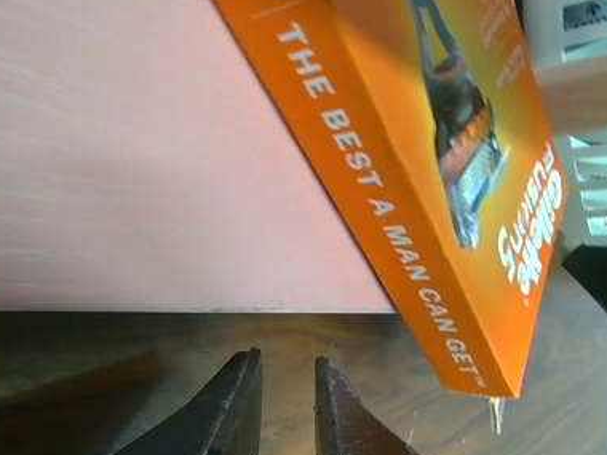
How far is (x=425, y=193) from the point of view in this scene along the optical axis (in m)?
0.15

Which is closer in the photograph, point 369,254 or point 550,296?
point 369,254

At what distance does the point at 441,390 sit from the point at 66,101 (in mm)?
214

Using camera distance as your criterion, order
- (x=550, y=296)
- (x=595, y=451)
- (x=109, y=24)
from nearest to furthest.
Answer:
(x=109, y=24) → (x=550, y=296) → (x=595, y=451)

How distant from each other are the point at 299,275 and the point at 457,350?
58mm

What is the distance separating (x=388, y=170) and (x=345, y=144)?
0.01m

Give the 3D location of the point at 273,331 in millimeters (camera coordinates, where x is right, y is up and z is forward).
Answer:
(-9, -31, 183)

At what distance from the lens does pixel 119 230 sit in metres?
0.11

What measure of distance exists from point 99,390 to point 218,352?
3.7 cm

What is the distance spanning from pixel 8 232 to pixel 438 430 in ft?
0.71

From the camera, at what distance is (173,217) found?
120 mm

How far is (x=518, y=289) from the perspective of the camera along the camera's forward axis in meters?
0.20

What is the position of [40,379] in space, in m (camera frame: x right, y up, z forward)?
(-0.053, -0.031, 0.125)

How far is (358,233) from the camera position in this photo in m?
0.16

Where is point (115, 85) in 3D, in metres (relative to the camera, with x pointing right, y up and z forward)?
(-0.033, 0.025, 0.111)

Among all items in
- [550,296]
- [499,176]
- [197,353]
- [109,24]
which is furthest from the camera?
[550,296]

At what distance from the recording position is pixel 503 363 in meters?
0.18

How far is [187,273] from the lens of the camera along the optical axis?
12.3 cm

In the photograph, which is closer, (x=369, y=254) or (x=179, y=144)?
(x=179, y=144)

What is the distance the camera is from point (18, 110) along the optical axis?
0.317 feet

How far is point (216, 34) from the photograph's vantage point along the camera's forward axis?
0.13m

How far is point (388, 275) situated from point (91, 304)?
8.6 cm

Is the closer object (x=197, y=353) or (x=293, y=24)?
(x=293, y=24)
